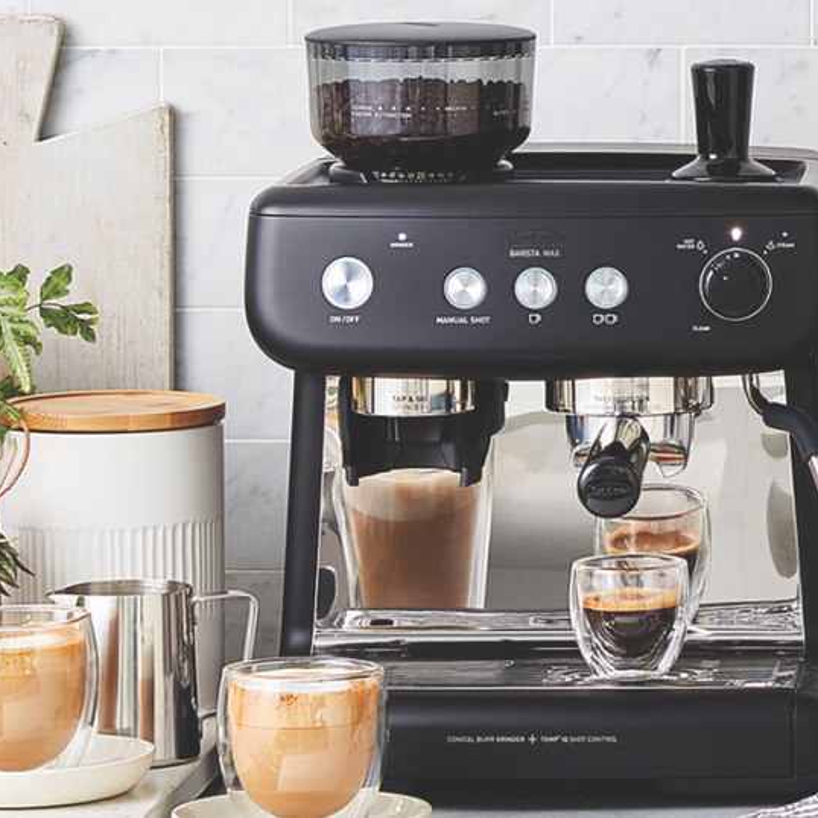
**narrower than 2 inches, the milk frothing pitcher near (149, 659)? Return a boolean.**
false

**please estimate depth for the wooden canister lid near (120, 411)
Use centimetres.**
151.1

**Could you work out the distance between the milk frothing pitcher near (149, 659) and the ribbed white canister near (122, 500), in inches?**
4.4

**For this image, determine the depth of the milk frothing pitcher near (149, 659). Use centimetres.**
142.3

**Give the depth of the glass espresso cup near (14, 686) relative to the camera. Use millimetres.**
1345

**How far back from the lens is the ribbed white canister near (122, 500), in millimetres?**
1493

